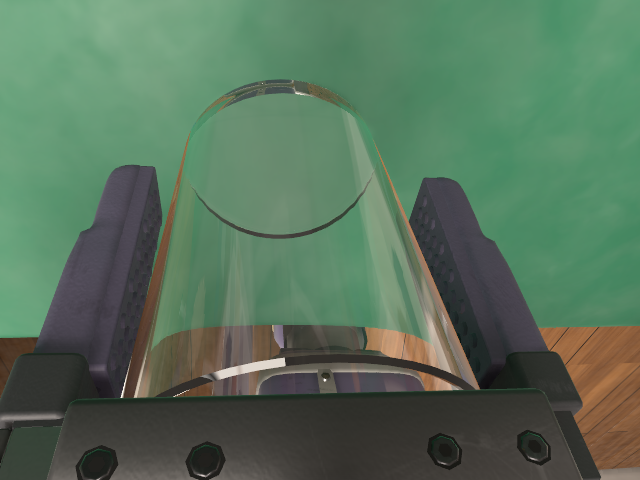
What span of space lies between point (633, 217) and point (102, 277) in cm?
35.6

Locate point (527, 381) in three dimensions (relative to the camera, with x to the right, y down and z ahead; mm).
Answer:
(36, 25, 86)

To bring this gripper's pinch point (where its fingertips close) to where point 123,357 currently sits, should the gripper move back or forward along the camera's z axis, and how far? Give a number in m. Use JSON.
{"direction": "back", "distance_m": 0.039}

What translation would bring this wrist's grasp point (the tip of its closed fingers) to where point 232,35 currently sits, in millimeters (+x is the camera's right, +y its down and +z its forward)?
(-32, -81, 93)

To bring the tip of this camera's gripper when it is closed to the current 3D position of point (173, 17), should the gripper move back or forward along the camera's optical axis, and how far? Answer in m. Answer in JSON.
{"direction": "forward", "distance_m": 0.085}

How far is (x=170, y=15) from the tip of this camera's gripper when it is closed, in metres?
0.134

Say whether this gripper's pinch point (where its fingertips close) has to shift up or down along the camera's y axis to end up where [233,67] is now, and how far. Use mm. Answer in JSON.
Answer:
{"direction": "up", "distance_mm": 70}

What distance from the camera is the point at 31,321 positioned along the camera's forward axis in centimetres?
35.1

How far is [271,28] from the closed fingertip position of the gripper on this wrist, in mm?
126

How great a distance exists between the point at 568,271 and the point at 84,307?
1.211 feet

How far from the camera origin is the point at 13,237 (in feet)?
0.965

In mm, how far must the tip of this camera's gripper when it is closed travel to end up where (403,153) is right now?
164

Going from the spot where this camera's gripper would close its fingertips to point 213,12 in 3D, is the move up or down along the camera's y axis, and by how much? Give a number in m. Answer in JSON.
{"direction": "up", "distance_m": 0.088}

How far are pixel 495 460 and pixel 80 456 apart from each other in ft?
0.176

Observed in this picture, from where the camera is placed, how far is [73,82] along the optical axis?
0.231 meters

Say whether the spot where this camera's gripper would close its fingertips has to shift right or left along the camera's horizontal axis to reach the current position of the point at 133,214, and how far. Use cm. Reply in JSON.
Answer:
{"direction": "left", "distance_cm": 3.3}

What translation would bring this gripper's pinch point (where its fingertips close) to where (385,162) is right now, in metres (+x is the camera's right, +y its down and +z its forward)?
(0.045, -0.033, 0.154)

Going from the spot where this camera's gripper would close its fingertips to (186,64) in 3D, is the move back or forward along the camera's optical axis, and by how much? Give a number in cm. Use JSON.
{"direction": "forward", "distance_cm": 10.1}

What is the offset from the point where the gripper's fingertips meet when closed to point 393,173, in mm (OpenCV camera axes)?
(50, -27, 160)

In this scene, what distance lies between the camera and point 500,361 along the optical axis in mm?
91
